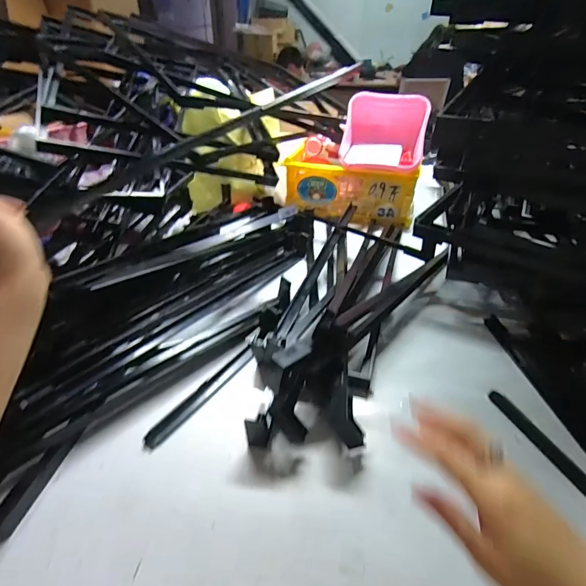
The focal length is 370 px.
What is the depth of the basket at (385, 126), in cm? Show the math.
Endpoints: (343, 131), (426, 131)
Actual size ≈ 20.7 cm
Size in pixels = 426 − 343 = 83 px
Depth = focal length × actual size / size in pixels = 370 × 20.7 / 83 = 92.3 cm
